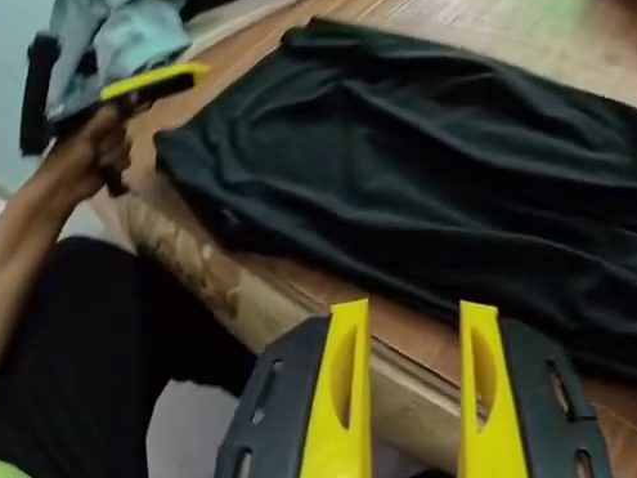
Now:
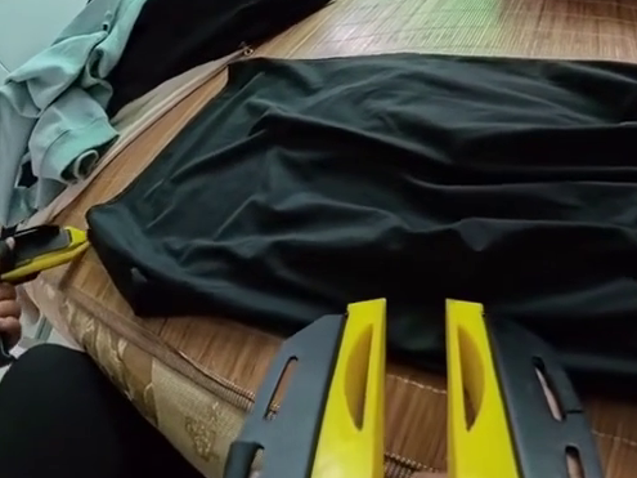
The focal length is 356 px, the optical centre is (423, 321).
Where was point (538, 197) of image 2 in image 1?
[572, 226]
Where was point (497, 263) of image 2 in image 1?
[532, 271]
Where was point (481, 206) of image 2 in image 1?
[530, 221]
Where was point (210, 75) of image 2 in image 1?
[291, 3]
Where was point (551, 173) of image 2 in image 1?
[586, 208]
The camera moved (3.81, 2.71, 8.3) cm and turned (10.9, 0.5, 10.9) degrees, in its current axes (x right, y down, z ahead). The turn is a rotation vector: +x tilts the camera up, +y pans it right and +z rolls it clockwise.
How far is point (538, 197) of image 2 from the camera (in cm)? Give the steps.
Match in image 1: (572, 226)
Lens distortion: too large to triangulate
Depth: about 19.9 cm
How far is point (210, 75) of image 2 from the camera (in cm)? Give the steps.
Match in image 1: (291, 3)
Lens distortion: too large to triangulate
Depth: about 50.5 cm
